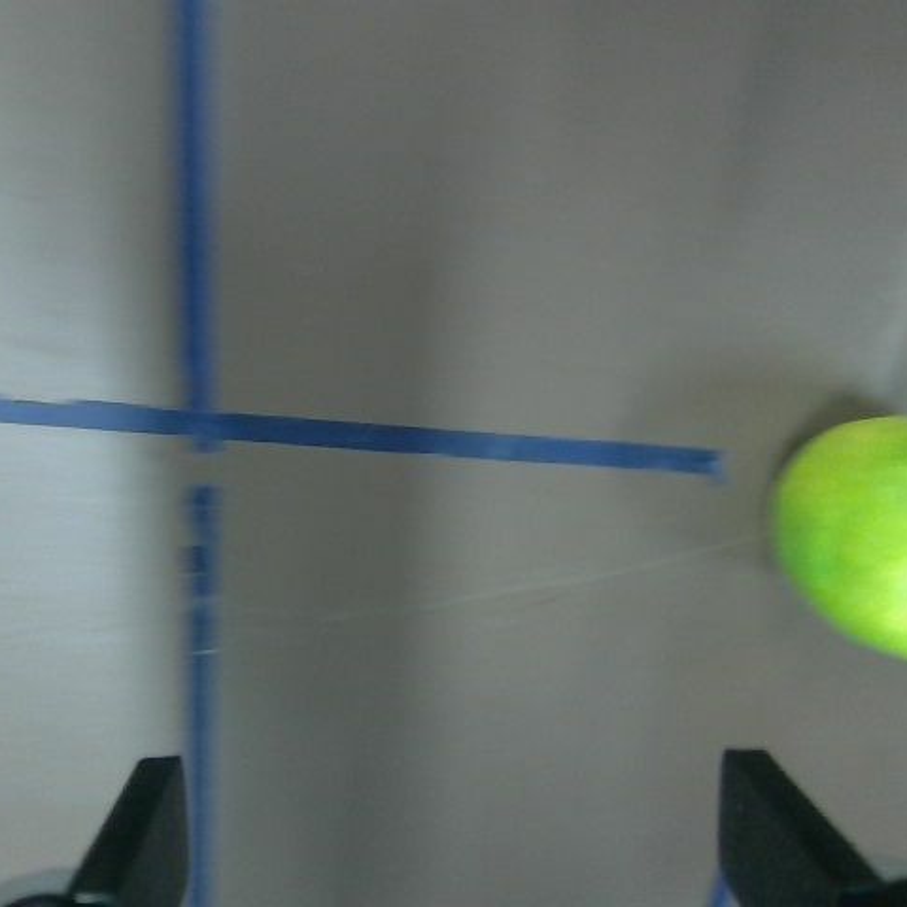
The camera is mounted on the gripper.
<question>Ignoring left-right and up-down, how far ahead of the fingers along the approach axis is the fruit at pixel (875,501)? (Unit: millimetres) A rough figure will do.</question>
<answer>139</answer>
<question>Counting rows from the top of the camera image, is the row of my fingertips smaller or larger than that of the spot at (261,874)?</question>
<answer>smaller</answer>
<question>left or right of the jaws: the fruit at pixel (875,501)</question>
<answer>right</answer>
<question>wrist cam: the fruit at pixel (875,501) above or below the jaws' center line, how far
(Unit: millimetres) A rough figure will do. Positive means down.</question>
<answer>-28</answer>
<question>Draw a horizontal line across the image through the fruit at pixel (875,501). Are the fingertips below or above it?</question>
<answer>below</answer>
